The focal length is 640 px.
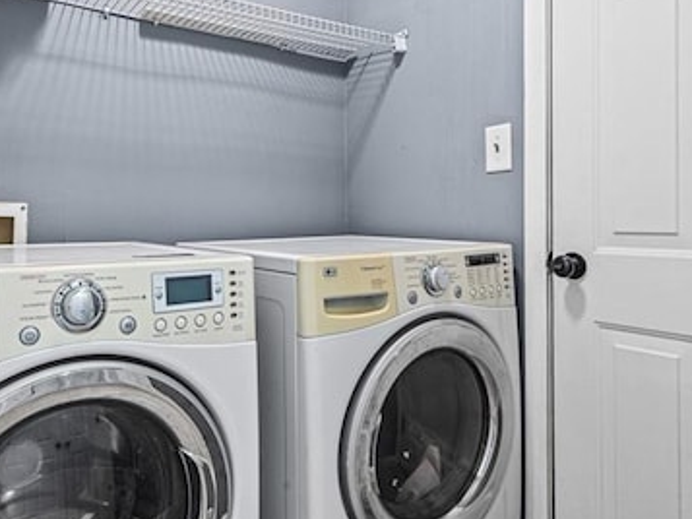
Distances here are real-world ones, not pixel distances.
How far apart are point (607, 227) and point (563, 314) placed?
0.24 metres

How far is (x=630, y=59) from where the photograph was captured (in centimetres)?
145

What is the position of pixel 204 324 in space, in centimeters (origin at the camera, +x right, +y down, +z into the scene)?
(-26, 12, 116)

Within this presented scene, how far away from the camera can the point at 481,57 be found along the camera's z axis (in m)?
1.80

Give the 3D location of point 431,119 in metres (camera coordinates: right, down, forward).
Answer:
(0.26, -0.44, 1.98)

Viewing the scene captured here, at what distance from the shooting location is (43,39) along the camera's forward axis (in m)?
1.65

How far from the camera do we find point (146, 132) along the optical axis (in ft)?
6.07

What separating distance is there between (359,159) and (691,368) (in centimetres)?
125

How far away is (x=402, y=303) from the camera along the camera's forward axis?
140 centimetres

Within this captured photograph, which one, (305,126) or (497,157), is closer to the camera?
(497,157)

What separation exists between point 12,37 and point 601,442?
1795 millimetres

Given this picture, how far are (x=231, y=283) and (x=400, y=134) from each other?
107 centimetres

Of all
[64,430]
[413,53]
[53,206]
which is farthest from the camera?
[413,53]

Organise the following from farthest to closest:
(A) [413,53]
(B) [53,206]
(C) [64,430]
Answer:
(A) [413,53]
(B) [53,206]
(C) [64,430]

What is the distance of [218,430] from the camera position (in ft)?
3.85

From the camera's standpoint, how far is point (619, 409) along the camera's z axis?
59.9 inches

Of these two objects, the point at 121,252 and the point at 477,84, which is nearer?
the point at 121,252

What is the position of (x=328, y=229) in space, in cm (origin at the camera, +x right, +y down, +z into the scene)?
(-7, -11, 230)

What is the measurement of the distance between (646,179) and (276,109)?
118 cm

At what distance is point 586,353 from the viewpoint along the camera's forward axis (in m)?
1.57

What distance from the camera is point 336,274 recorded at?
1292mm

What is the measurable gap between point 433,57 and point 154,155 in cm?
91

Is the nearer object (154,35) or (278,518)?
(278,518)
